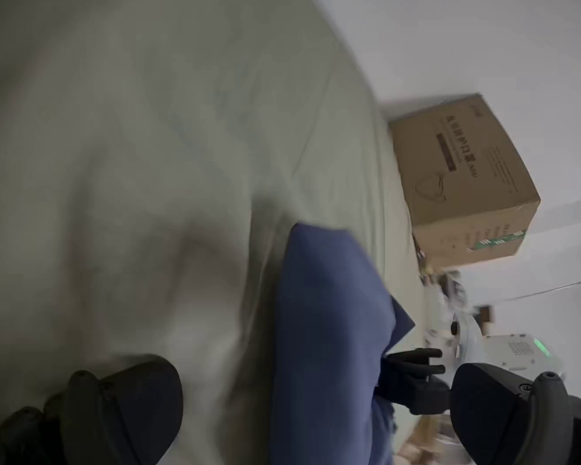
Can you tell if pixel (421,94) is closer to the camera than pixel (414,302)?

no

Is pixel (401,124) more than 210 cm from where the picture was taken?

no

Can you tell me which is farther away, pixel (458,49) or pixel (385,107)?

pixel (385,107)

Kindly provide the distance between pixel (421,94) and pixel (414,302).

approx. 91 cm

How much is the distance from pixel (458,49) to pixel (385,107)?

approx. 44 cm

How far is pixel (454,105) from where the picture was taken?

approx. 88 cm

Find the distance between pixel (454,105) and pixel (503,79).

approx. 28 cm

